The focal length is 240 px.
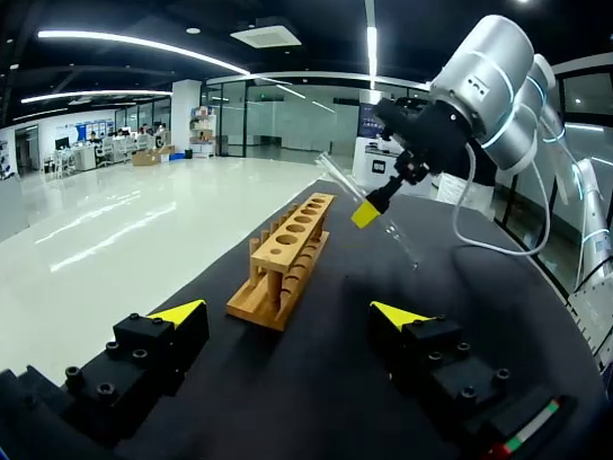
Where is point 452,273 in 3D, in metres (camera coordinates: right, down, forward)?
(0.257, 0.079, 0.357)

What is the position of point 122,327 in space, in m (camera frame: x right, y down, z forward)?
(-0.065, 0.036, 0.061)

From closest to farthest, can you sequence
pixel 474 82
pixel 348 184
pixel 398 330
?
pixel 398 330 < pixel 474 82 < pixel 348 184

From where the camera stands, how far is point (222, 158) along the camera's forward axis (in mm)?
5609

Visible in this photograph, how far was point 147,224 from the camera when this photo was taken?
2.253 metres

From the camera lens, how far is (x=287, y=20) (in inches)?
95.90

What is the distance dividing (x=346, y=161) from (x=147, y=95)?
5822 mm

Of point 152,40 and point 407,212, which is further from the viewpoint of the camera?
point 152,40

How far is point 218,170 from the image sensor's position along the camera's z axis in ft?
15.116

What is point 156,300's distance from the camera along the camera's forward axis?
1275 millimetres

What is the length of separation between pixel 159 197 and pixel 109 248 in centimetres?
156.2

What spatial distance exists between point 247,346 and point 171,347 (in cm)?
15.6

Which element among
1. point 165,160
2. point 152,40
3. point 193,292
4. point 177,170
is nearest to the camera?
point 193,292

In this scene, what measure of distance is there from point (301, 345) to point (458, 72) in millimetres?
353

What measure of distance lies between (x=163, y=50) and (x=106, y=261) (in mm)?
4070

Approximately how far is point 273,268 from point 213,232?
2254 millimetres

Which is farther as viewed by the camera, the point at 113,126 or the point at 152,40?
the point at 113,126

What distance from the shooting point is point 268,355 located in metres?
0.203

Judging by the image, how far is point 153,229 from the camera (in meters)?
2.178

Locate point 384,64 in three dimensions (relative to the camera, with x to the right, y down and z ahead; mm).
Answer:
(1580, -3203, 3645)

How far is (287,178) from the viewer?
4.187m

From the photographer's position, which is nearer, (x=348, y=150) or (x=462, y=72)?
(x=462, y=72)

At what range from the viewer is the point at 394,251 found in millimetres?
426
